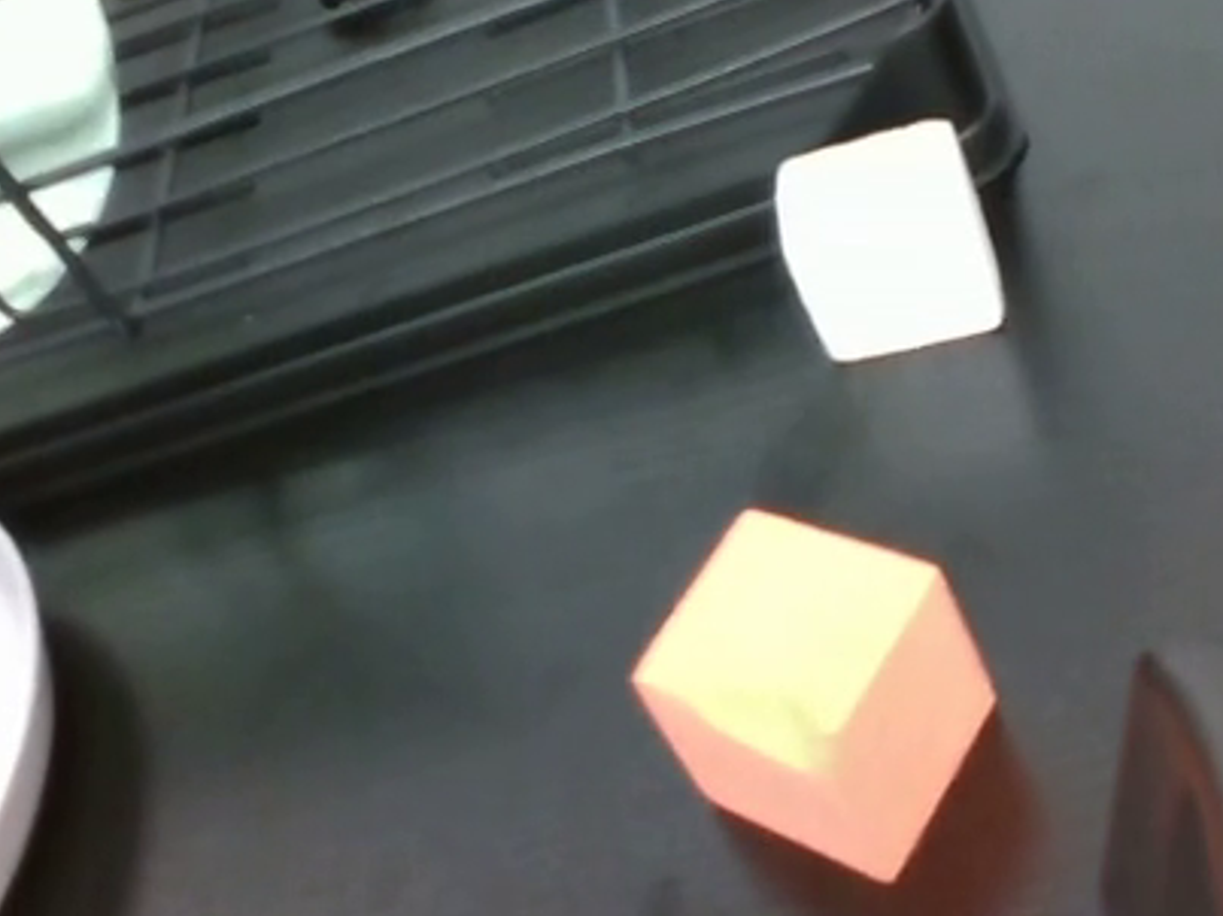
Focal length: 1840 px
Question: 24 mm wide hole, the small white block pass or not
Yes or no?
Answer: No

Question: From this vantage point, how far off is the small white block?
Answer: 359 mm

